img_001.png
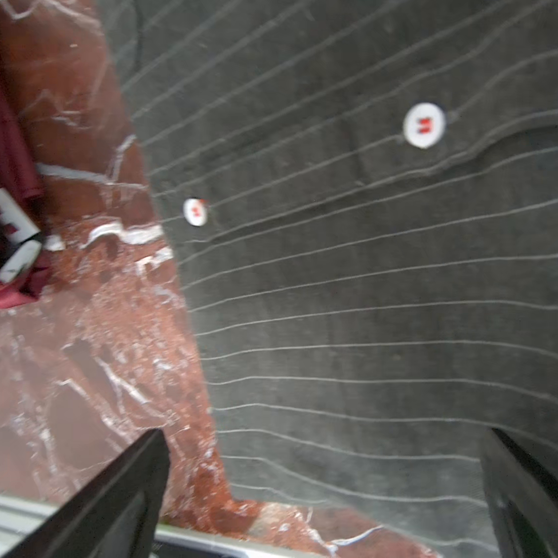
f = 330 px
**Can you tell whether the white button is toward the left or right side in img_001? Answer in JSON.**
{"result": "right"}

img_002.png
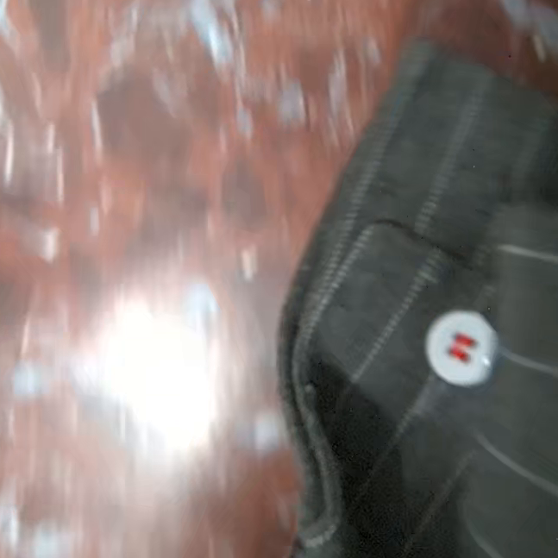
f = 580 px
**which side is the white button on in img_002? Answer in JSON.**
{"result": "right"}

